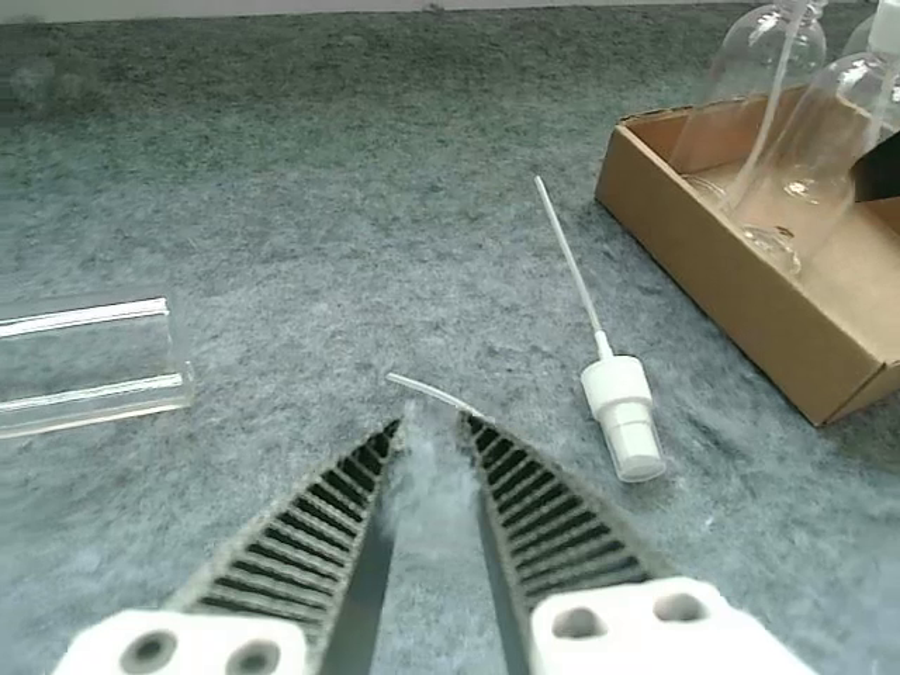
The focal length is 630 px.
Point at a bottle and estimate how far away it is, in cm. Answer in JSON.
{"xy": [774, 49], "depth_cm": 25.9}
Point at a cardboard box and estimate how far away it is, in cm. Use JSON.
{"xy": [820, 331], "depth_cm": 23.2}
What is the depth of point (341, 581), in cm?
8.9
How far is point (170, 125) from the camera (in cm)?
31.9
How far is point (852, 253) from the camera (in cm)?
32.4
